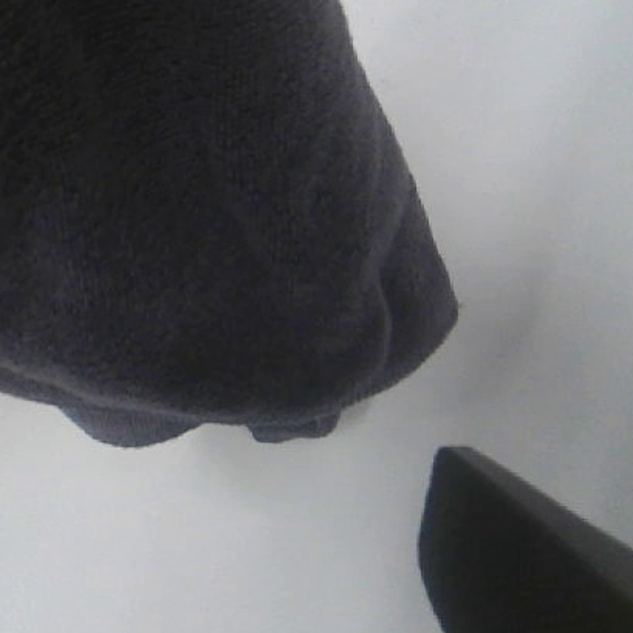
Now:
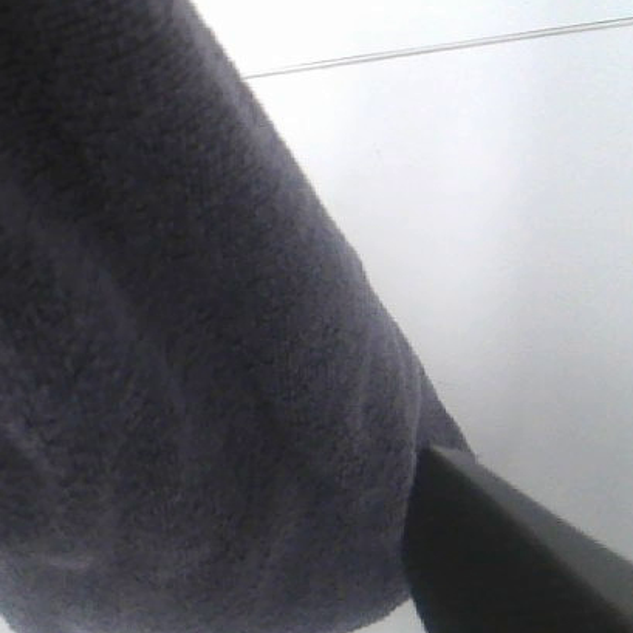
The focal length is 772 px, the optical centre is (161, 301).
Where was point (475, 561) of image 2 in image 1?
on the gripper
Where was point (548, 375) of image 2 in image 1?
[597, 192]
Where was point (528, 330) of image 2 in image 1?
[588, 149]
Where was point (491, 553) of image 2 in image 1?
on the gripper
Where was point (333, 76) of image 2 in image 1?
out of view
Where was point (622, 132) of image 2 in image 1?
out of view
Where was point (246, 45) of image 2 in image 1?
out of view
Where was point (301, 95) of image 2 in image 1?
out of view
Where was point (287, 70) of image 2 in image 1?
out of view
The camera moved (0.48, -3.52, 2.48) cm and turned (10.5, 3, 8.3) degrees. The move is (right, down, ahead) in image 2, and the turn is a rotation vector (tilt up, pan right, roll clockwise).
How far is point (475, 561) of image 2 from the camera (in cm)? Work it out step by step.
Same point in image 1: it moves with the camera, so can't triangulate
Estimated depth ≈ 9.9 cm
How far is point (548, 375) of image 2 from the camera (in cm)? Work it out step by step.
Same point in image 1: (597, 192)
Lens distortion: small
Without the rotation = (597, 192) rotated by (-10.5, -3, -8.3) degrees = (530, 279)
Disparity in y = 279 - 375 = -96 px
Pixels from centre = 279 - 301 = -22 px
Depth = (focal length · move down - pixels from centre · move ahead) / disparity = (772 · (-3.52) - (-22) · 2.48) / (-96) = (-2717.44 - (-54.56)) / (-96) = -2662.88 / (-96) = 27.7 cm
